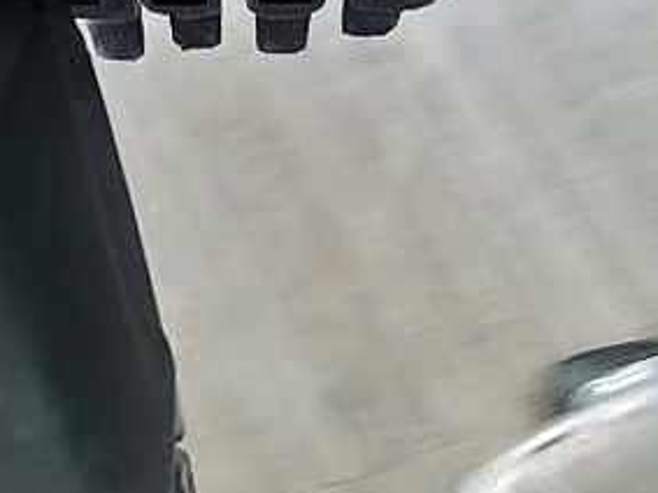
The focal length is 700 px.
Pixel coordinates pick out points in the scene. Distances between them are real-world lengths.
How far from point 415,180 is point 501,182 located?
0.08 m

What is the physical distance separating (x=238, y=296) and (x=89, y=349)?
69.6cm

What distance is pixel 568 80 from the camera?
647mm

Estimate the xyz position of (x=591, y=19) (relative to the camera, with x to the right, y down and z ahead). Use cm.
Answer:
(22.4, -19.7, 63.8)

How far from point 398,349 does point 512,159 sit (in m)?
0.21

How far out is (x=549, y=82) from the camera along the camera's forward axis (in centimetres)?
65.1

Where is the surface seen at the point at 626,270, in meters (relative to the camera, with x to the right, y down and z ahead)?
(0.244, 0.018, 0.640)

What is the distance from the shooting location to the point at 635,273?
25.07 inches

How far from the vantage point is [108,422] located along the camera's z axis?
67 millimetres

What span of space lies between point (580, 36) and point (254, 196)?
33.9 cm

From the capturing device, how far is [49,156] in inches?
2.33

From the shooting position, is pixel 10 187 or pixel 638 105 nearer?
pixel 10 187

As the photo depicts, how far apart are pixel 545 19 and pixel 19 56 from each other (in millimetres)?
659

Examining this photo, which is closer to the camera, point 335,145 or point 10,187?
point 10,187

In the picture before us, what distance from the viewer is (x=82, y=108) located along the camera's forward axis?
0.07 m

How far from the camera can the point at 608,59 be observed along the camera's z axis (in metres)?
0.64

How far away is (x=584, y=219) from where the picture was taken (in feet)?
2.13

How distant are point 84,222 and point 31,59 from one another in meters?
0.02

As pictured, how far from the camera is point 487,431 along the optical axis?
0.68 metres

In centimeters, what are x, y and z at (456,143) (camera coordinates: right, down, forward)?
(11.7, -9.7, 67.9)

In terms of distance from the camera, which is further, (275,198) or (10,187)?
(275,198)
